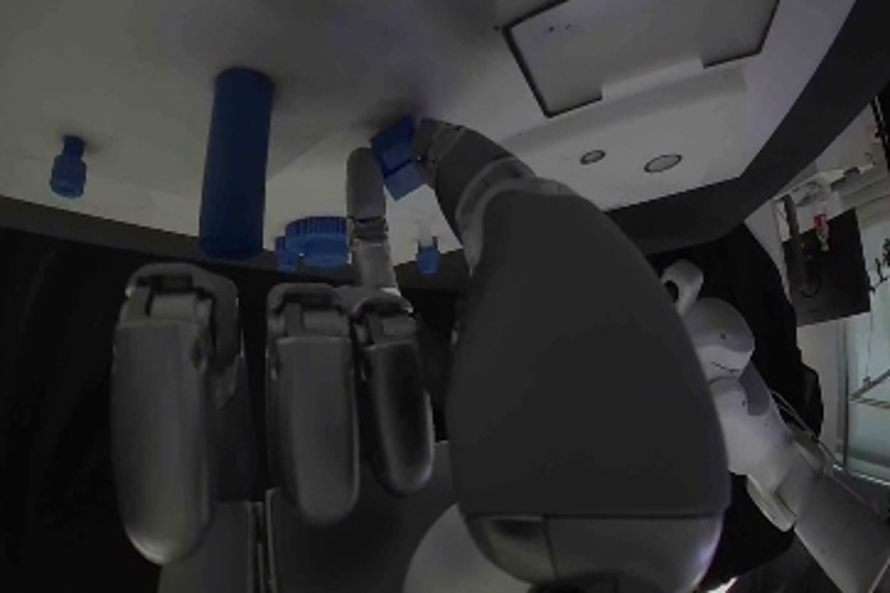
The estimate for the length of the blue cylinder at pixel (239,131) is 37 millimetres.
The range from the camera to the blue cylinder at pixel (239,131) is 69 millimetres.
